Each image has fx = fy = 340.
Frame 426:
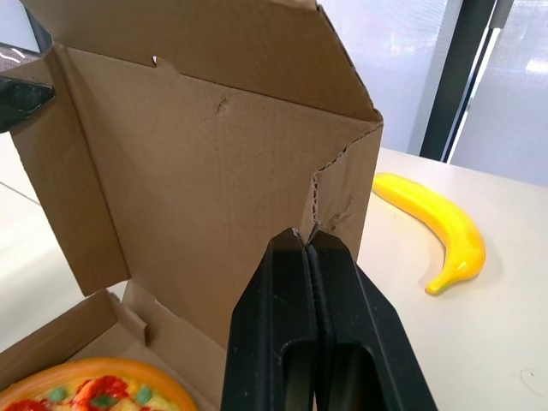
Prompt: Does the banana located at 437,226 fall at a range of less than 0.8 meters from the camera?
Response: yep

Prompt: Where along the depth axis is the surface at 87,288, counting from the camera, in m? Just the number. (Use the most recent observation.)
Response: 0.235

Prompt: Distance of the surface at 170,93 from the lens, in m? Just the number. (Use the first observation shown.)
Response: 0.142

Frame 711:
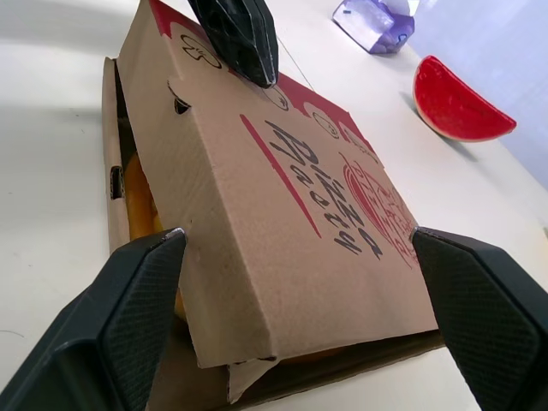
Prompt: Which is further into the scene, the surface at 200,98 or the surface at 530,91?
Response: surface at 530,91

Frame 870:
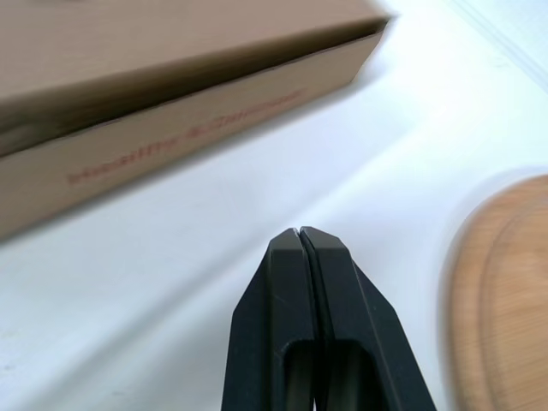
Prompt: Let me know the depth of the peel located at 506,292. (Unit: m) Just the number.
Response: 0.135

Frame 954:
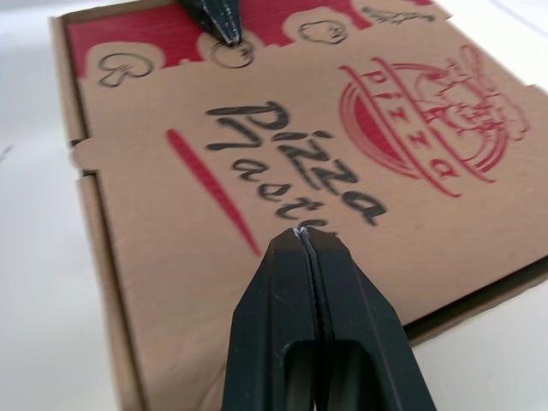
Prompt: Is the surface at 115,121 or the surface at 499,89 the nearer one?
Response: surface at 115,121

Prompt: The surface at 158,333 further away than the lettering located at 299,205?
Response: nope

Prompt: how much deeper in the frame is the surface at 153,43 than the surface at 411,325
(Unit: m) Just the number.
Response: 0.051

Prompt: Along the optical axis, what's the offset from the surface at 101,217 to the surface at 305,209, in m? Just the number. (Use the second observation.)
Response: -0.031

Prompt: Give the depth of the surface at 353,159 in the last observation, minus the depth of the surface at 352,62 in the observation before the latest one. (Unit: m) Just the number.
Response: -0.025

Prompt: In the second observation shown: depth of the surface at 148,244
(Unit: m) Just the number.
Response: 0.078

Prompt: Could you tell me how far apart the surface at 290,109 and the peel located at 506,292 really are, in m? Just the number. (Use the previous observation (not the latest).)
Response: 0.122

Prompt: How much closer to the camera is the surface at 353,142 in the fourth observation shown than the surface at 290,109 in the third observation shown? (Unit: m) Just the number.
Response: 0.028

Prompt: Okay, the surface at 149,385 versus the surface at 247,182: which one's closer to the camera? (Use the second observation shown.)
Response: surface at 149,385

